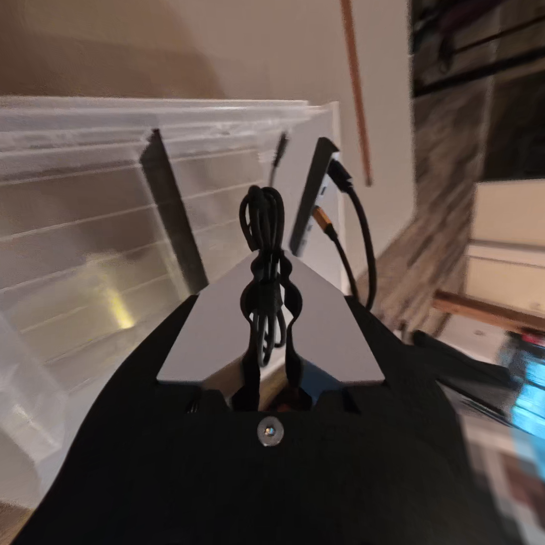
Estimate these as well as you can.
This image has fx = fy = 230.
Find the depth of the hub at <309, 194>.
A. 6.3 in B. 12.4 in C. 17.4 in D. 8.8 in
A.
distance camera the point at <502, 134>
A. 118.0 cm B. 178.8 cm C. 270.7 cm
C.
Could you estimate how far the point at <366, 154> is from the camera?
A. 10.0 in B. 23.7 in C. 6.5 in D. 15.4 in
D.
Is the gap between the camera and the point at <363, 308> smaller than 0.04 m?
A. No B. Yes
A.
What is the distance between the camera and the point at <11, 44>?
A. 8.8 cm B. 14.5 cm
B.
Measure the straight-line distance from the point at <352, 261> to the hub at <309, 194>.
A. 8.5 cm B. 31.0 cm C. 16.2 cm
B.
